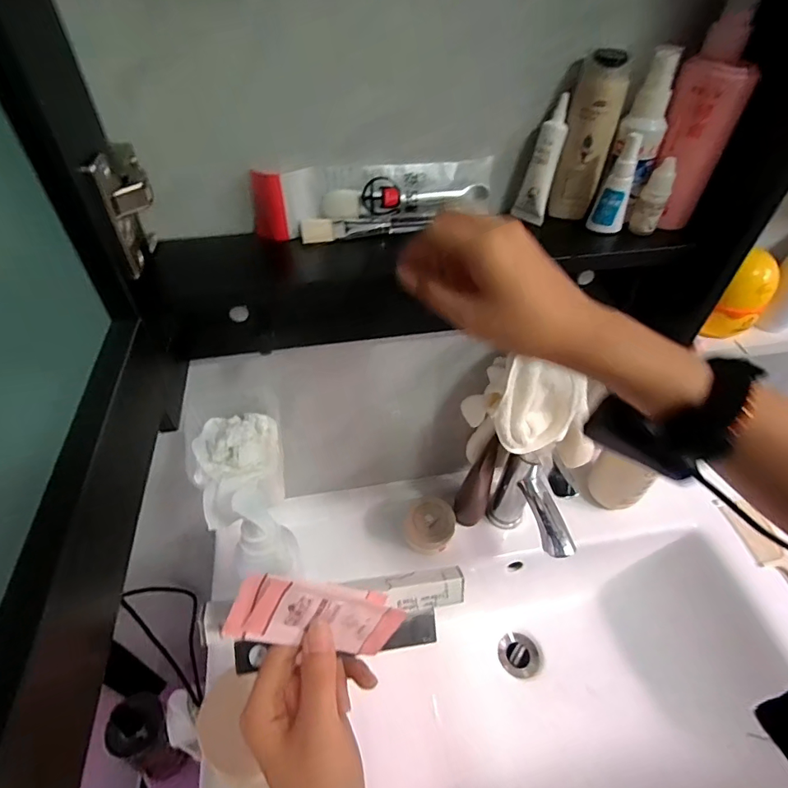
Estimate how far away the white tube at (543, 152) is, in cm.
37.4
